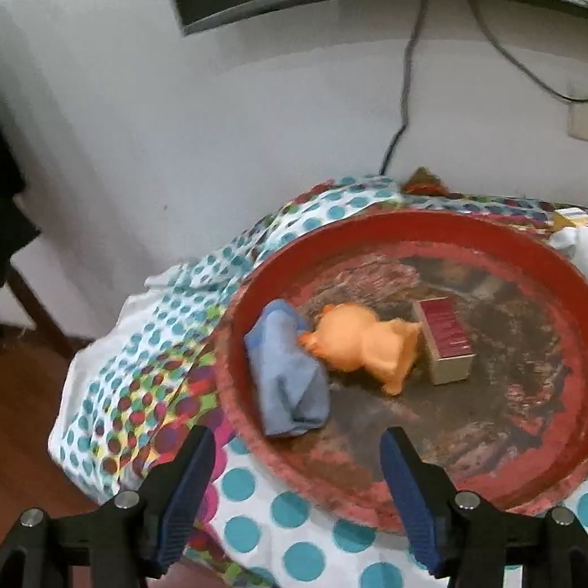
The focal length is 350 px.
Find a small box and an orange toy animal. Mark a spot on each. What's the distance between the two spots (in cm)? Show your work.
Small box: at (450, 355), depth ≈ 21.7 cm
Orange toy animal: at (350, 337), depth ≈ 23.5 cm
Offset in the image plane ≈ 6.8 cm
Depth offset = 23.5 - 21.7 = 1.8 cm
Total distance = √(offset in the image plane² + depth offset²) = √(6.8² + 1.8²) = 7.0 cm
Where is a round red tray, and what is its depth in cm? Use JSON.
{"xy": [519, 433], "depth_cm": 19.2}
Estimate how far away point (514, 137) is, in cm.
35.5
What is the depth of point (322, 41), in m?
0.349
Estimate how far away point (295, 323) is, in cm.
26.9
